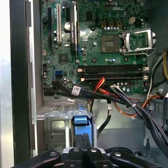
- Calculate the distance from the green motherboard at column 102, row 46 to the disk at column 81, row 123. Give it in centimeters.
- 20.8 centimeters
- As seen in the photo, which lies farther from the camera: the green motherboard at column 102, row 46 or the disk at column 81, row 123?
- The green motherboard
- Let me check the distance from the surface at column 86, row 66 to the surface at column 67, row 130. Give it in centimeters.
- 17.1 centimeters
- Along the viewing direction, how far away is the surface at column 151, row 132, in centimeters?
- 23.9 centimeters
